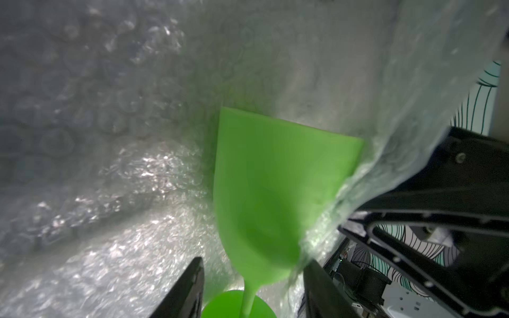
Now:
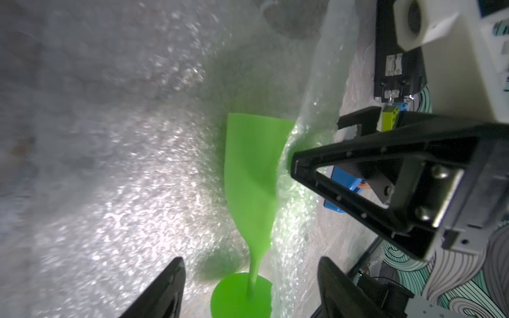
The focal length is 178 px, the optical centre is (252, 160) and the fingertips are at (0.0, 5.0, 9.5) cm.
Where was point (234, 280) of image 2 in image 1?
[226, 299]
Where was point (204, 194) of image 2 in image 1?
[184, 216]
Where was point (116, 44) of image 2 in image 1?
out of view
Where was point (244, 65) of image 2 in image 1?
[245, 31]
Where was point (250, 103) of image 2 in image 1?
[250, 88]
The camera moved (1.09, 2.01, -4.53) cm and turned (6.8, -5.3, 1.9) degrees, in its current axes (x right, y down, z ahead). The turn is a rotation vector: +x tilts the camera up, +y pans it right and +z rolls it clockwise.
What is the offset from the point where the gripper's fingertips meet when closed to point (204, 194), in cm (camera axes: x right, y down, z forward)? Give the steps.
Match in image 1: (184, 216)
Lens distortion: small
With the camera's turn undone = (184, 216) rotated by (-6.8, 5.3, -1.9) degrees = (202, 240)
Shift in y = 240 - 194 = 46 px
Pixels from centre = 240 - 160 = 80 px
Depth = (focal length × move down - pixels from centre × move ahead) / shift = (178 × 2.01 - 80 × (-4.53)) / 46 = (357.78 - (-362.4)) / 46 = 720.18 / 46 = 15.7 cm
Right of the camera = (x - centre x) × depth / focal length = (204 - 252) × 15.7 / 178 = -4.2 cm
Down from the camera = (y - centre y) × depth / focal length = (194 - 160) × 15.7 / 178 = 3.0 cm
Offset = (right, down, depth) - fingertips = (-4.2, 3.0, 15.7) - (0.0, 5.0, 9.5) = (-4.2, -2.0, 6.2) cm
Would the fingertips close on that exact spot? no
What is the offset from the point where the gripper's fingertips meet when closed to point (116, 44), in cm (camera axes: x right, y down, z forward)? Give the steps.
Match in image 1: out of view, so can't triangulate
Depth by eye ≈ 10.5 cm
Right of the camera ≈ -8.0 cm
Down from the camera ≈ -6.4 cm
Offset = (right, down, depth) - fingertips = (-8.0, -6.4, 10.5) - (0.0, 5.0, 9.5) = (-8.0, -11.4, 1.0) cm
Would the fingertips close on that exact spot? no
